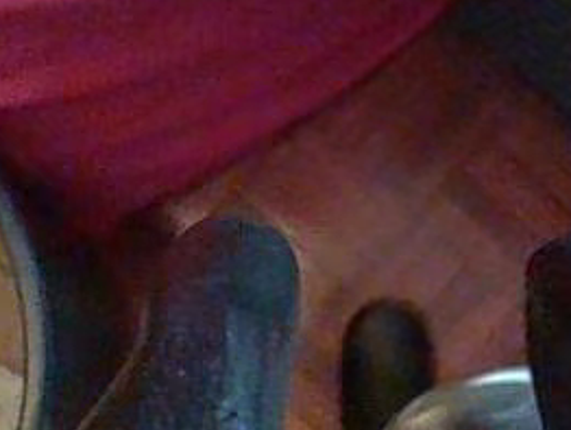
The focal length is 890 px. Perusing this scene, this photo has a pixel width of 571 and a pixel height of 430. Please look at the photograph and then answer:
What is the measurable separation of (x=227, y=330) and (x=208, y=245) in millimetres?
19

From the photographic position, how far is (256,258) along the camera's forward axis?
0.091 metres

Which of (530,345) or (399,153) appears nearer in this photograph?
(530,345)

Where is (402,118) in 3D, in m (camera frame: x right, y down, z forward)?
(0.088, -0.072, 0.657)

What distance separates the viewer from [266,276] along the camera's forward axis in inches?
3.50

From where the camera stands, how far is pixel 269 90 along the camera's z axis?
20.49 inches

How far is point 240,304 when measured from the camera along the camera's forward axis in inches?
3.20

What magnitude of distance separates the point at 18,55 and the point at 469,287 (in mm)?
406

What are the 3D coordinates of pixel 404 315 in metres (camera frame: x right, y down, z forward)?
(0.088, 0.075, 0.645)

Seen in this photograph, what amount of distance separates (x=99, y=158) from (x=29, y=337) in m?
0.110

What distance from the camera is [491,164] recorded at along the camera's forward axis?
2.145 feet

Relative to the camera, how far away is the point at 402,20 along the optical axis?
0.546 metres

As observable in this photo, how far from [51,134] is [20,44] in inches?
3.53

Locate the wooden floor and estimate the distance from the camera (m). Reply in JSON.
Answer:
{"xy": [384, 180], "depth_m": 0.656}

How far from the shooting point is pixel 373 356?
631 mm

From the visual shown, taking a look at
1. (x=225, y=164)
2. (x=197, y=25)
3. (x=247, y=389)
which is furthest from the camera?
(x=225, y=164)

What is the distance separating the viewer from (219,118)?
1.680 ft

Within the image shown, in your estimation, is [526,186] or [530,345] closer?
[530,345]
